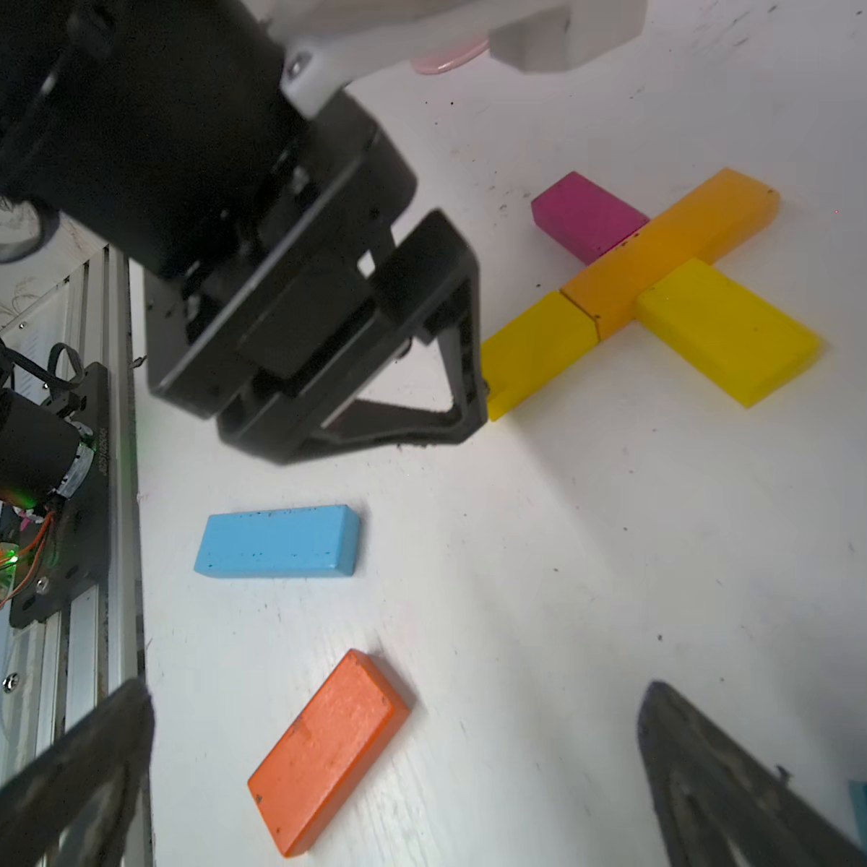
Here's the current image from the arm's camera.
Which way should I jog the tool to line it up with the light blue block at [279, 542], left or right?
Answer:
left
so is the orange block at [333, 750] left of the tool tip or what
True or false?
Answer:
true
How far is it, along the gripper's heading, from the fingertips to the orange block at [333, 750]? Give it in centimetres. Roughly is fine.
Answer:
around 5 centimetres
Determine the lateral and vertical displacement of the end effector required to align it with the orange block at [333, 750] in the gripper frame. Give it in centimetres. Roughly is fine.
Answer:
left 2 centimetres, then down 9 centimetres
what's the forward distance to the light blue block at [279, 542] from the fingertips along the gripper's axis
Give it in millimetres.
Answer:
around 123 millimetres
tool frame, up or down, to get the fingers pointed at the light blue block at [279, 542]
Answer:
down
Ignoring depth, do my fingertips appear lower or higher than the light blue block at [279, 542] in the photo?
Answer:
lower
